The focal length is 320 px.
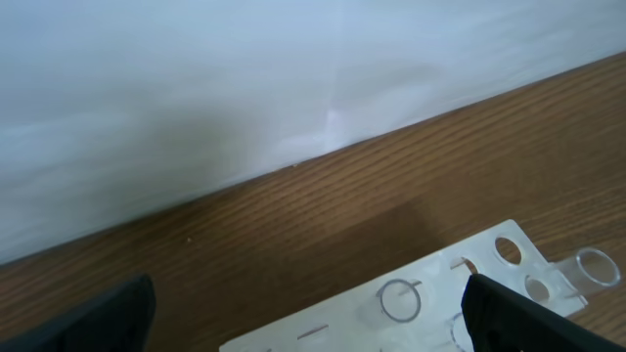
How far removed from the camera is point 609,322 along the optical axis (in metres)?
0.239

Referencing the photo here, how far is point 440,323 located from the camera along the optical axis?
15.8 centimetres

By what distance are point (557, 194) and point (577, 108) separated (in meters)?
0.131

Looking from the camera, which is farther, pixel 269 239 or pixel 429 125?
pixel 429 125

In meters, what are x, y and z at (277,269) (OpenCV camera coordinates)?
(-0.024, 0.076, 0.262)

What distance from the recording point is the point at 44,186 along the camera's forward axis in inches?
8.78

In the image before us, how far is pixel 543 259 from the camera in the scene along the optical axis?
0.569ft

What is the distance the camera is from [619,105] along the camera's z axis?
35.7cm

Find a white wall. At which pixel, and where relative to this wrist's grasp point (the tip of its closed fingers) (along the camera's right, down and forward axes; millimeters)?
(245, 79), offset (-42, -103, 122)

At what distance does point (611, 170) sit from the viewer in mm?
311

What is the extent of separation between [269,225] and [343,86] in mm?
135

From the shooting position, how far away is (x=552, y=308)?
161 mm

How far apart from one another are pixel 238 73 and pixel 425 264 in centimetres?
16.6

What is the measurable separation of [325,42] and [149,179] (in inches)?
6.88

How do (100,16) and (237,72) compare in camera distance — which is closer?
(100,16)

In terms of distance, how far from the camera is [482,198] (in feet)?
0.970

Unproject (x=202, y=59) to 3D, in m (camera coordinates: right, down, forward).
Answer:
(-0.063, -0.073, 0.194)

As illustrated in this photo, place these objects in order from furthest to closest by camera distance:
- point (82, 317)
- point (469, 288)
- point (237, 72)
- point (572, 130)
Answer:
point (572, 130), point (237, 72), point (469, 288), point (82, 317)
